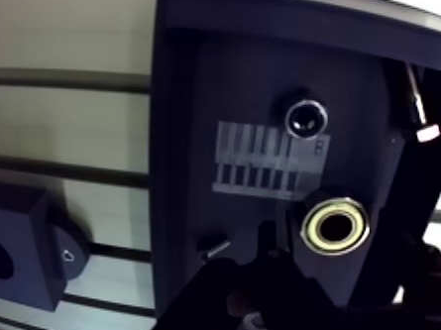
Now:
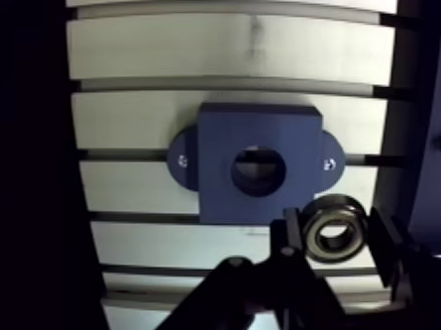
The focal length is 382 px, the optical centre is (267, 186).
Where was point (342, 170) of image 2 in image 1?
[86, 262]
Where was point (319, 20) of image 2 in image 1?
[36, 89]
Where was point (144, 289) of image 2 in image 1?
out of view
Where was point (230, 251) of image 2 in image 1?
[15, 307]
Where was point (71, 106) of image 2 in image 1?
out of view
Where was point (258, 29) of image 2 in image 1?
out of view
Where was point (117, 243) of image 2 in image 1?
out of view
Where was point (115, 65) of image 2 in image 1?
out of view
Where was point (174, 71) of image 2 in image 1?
out of view
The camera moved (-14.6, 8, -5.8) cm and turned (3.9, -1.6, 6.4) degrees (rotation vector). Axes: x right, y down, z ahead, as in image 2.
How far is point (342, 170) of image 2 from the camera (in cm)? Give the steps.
Same point in image 1: (86, 262)
Lens distortion: too large to triangulate
Estimated depth ≈ 25.7 cm
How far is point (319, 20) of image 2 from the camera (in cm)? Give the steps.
Same point in image 1: (36, 89)
Lens distortion: too large to triangulate
Estimated depth ≈ 22.1 cm
